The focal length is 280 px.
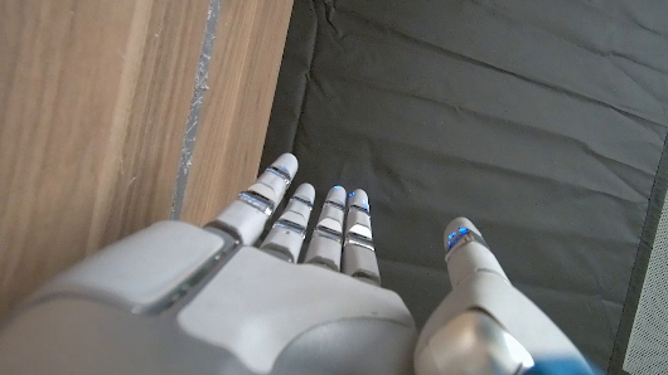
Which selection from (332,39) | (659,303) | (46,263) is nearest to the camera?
(46,263)

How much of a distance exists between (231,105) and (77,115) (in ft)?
0.616

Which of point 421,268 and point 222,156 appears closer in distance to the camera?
point 222,156

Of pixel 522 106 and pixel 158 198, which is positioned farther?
pixel 522 106

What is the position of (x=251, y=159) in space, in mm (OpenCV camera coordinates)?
(-122, -39, 448)

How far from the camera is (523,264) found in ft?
1.693

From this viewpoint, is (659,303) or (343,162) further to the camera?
(659,303)

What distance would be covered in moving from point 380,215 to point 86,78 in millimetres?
424

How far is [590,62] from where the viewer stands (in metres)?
0.513

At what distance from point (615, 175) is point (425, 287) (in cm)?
45.1

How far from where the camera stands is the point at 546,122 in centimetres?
51.3

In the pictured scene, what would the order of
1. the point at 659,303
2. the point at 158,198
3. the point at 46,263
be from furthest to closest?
1. the point at 659,303
2. the point at 158,198
3. the point at 46,263

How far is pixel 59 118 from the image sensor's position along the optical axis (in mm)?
140

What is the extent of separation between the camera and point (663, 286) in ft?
3.234

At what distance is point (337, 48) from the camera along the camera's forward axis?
0.505 metres

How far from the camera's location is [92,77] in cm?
15.2

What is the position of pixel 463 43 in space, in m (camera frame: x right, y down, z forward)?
(0.242, -0.247, 0.508)

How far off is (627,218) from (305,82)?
27.43 inches

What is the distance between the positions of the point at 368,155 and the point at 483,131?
0.737 feet

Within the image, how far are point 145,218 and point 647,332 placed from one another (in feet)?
5.617

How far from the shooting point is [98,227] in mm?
176

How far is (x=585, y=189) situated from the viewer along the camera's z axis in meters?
0.517

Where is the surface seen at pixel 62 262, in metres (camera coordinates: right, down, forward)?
(-0.134, 0.035, 0.157)
